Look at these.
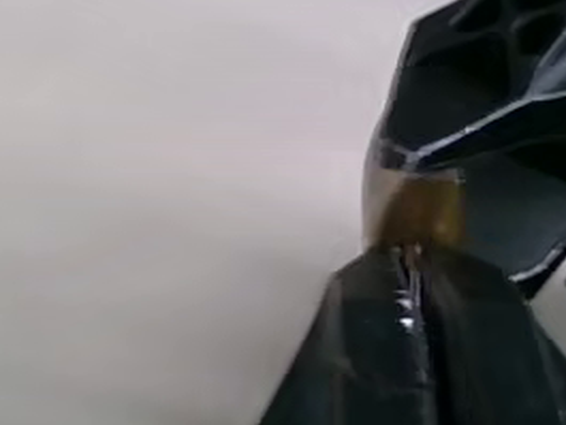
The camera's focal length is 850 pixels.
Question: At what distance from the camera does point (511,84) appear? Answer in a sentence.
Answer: I'd estimate 4.1in.

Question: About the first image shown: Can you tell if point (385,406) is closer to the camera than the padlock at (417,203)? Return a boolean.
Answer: True

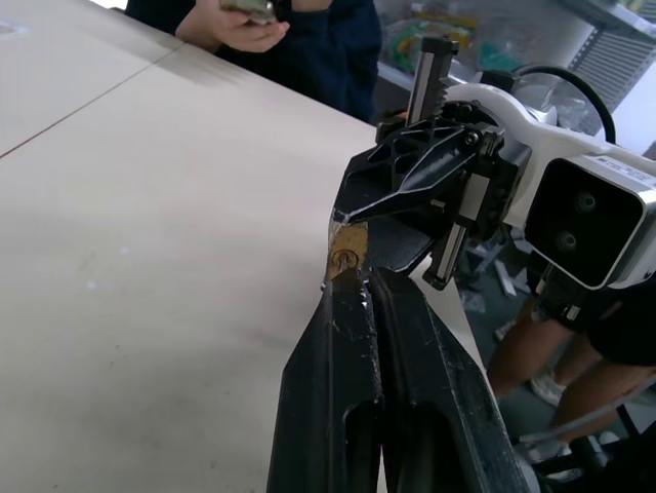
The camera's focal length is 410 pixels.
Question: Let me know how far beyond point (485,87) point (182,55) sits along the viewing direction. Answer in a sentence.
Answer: Point (182,55) is farther by 16.3in.

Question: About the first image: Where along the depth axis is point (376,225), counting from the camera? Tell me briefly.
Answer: 3.9in from the camera.

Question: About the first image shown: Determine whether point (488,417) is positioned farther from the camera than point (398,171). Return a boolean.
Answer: False

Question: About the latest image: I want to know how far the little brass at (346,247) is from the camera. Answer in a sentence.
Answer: Its depth is about 4.2in.

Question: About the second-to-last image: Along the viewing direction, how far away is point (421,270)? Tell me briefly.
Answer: Close to 3.4in.

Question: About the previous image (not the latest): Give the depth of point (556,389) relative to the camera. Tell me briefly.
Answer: Looks like 2.6in.

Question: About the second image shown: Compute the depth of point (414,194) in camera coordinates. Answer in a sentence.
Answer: It's about 4.9in away.

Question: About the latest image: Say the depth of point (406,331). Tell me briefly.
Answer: Roughly 2.7in.

